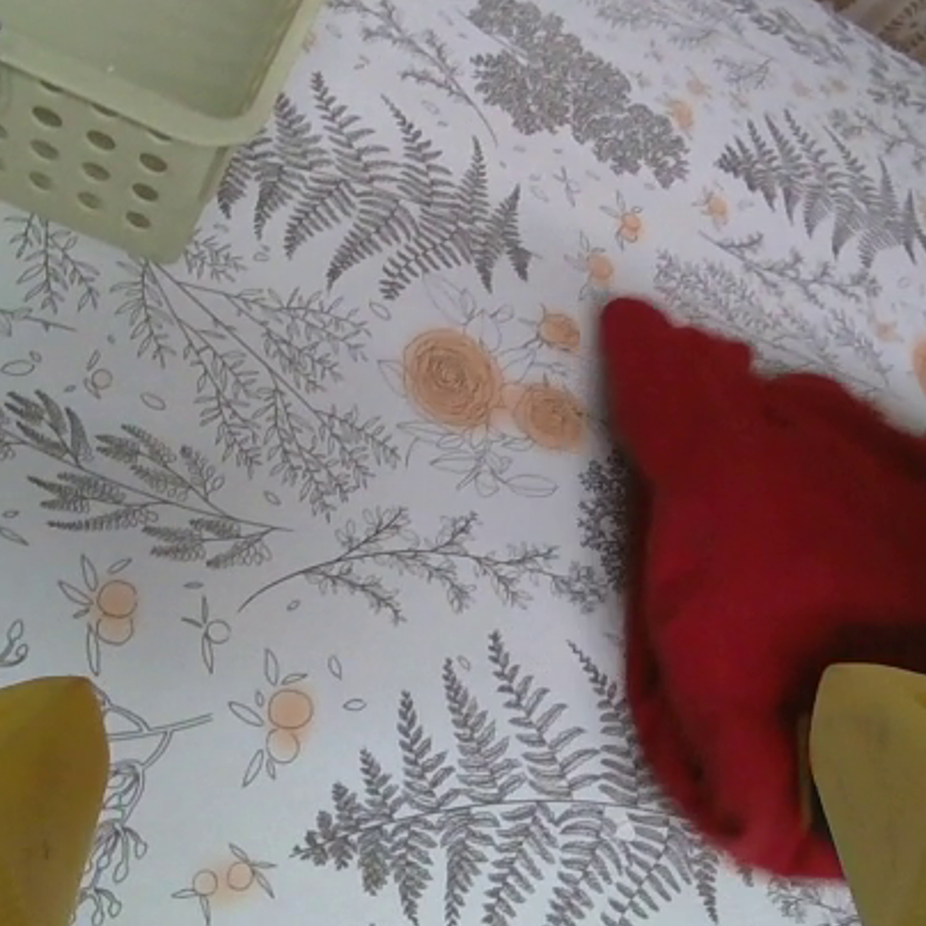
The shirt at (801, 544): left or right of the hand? right
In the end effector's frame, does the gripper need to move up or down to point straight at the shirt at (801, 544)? down
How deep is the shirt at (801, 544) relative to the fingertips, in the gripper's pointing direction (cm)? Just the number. 18.6
